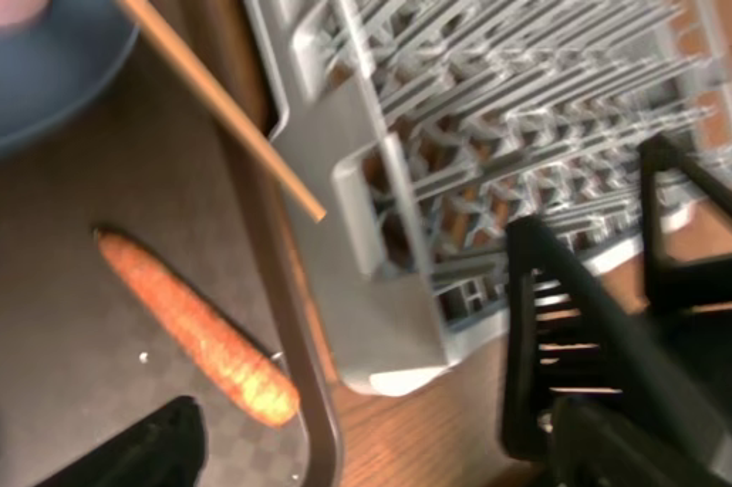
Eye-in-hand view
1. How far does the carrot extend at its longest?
0.127 meters
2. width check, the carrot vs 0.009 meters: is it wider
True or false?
true
